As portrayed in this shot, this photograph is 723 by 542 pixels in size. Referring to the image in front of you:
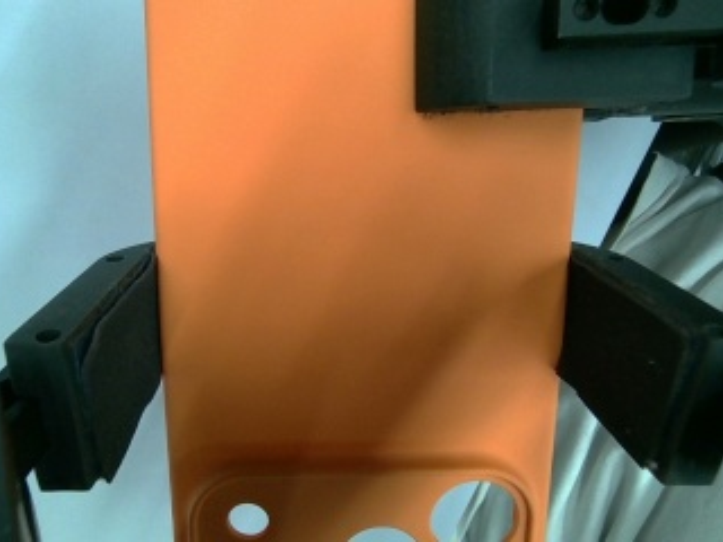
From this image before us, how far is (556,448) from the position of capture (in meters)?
0.265

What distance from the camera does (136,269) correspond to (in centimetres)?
8.1

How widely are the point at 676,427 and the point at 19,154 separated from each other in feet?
0.526

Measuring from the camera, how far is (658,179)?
33.2 cm

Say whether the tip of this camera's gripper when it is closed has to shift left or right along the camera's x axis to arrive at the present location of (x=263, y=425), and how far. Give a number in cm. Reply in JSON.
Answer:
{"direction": "left", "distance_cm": 2.0}

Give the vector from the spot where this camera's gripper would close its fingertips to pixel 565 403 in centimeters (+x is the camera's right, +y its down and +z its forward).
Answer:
(10.5, 6.3, 15.3)

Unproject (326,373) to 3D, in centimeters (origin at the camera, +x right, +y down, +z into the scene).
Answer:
(-0.6, 1.9, 8.9)

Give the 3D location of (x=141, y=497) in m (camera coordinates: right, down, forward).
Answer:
(-0.073, 0.075, 0.156)

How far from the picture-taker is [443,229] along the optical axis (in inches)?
3.36

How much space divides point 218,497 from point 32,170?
105 millimetres

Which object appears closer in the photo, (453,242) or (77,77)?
(453,242)

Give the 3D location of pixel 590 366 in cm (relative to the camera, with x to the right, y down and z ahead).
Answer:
(3.9, 1.6, 8.6)

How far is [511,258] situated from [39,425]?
7.8cm

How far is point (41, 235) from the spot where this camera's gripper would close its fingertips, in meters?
0.098

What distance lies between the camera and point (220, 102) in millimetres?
79

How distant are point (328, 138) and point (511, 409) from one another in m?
0.060

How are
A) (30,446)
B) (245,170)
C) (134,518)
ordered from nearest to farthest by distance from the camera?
(30,446) < (245,170) < (134,518)

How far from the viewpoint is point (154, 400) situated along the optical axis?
0.154m

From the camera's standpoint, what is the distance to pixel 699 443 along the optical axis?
7.0cm

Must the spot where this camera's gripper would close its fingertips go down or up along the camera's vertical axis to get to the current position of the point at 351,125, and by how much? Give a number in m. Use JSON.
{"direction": "up", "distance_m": 0.030}

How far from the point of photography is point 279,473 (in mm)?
91

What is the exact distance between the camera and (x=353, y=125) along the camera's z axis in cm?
8.1

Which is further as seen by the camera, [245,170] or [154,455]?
[154,455]

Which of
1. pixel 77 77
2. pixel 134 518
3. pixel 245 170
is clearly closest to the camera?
pixel 245 170

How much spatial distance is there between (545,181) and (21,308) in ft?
0.463

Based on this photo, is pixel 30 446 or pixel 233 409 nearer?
pixel 30 446
